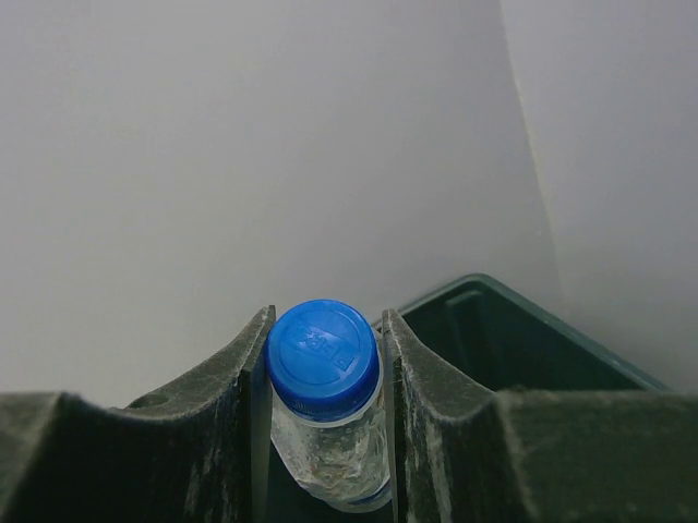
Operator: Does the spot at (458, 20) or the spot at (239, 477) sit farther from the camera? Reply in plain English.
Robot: The more distant is the spot at (458, 20).
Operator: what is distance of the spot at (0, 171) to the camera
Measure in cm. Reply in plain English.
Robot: Depth: 29.7 centimetres.
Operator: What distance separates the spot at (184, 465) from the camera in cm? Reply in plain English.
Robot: About 5.8 centimetres.
